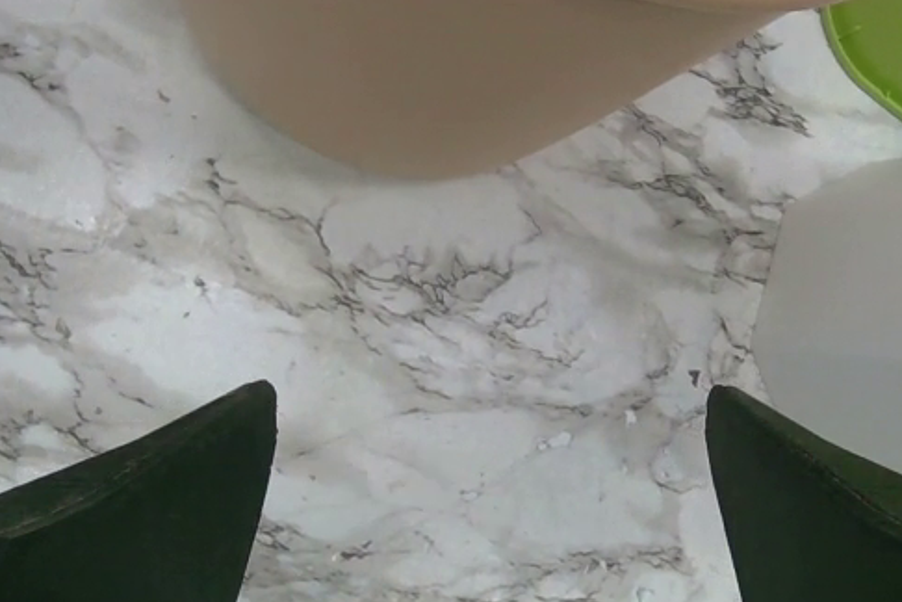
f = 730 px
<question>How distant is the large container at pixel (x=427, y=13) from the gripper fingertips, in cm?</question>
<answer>9.0 cm</answer>
